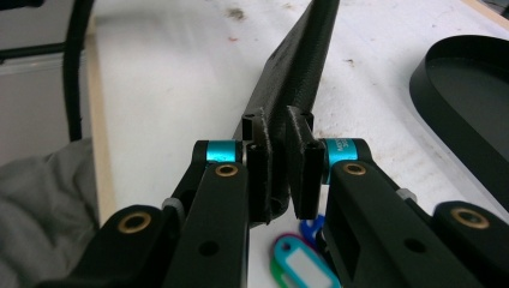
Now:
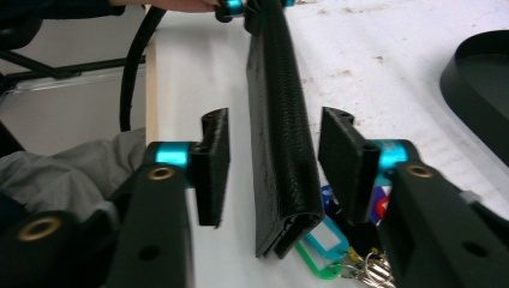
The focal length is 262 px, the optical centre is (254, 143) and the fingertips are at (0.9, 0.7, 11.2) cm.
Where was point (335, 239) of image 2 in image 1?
[325, 279]
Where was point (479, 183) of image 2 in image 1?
[454, 197]
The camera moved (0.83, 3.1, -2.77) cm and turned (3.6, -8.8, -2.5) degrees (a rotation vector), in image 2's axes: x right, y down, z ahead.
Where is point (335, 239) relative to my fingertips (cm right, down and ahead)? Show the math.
Same point in image 1: (325, 279)
Lens distortion: small
Corrected for the turn = (325, 279) rotated by (-3.6, 8.8, 2.5) degrees = (367, 313)
Disparity in y = 313 - 239 = 74 px
Pixels from centre = 313 - 143 = 170 px
Depth = (focal length * move down - pixels from centre * move ahead) / disparity = (262 * 3.1 - 170 * (-2.77)) / 74 = (812.2 - (-470.9)) / 74 = 1283.1 / 74 = 17.3 cm
Right of the camera = (x - centre x) * depth / focal length = (335 - 254) * 17.3 / 262 = 5.3 cm
Down from the camera = (y - centre y) * depth / focal length = (239 - 143) * 17.3 / 262 = 6.3 cm
From the fingertips = (right, down, depth) - fingertips = (5.3, 6.3, 17.3) - (0.9, 0.7, 11.2) = (4.4, 5.6, 6.1) cm
Between the fingers? no
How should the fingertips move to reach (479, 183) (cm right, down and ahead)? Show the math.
Same point in image 1: (454, 197)
Lens distortion: small
Corrected for the turn = (454, 197) rotated by (-3.6, 8.8, 2.5) degrees = (528, 235)
Disparity in y = 235 - 183 = 52 px
Pixels from centre = 235 - 143 = 92 px
Depth = (focal length * move down - pixels from centre * move ahead) / disparity = (262 * 3.1 - 92 * (-2.77)) / 52 = (812.2 - (-254.84)) / 52 = 1067.04 / 52 = 20.5 cm
Right of the camera ~ 17.8 cm
Down from the camera ~ 3.1 cm
From the fingertips = (right, down, depth) - fingertips = (17.8, 3.1, 20.5) - (0.9, 0.7, 11.2) = (16.9, 2.4, 9.3) cm
Between the fingers? no
